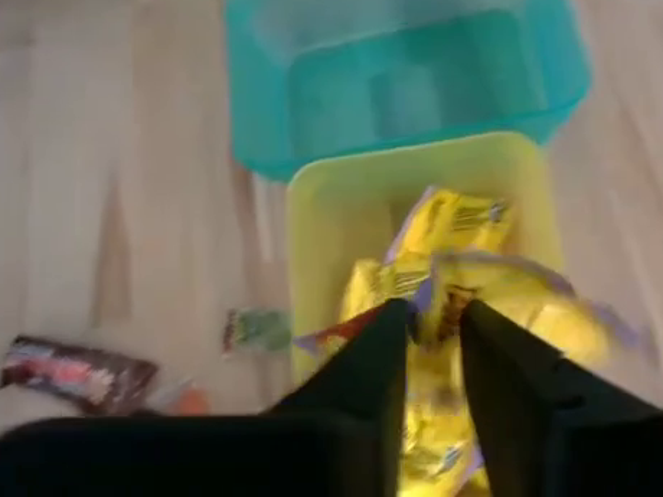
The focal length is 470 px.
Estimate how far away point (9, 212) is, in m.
0.344
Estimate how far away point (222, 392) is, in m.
0.286
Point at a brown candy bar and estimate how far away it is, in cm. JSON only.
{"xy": [101, 379], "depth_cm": 27.6}
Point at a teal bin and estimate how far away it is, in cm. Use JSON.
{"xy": [379, 64], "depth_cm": 32.2}
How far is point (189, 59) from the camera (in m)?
0.350
